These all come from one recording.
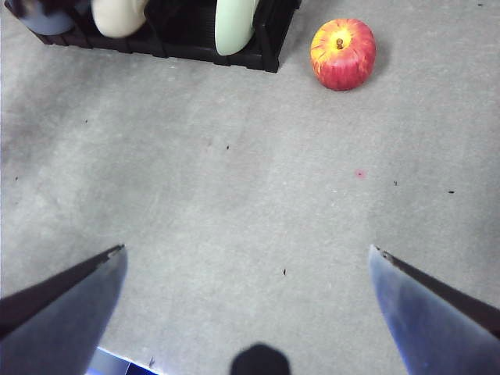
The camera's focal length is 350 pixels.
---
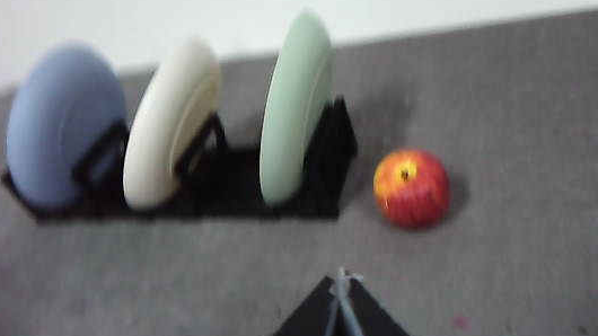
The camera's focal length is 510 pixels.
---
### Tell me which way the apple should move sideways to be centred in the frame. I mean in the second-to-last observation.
left

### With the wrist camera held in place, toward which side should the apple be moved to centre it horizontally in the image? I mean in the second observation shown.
left

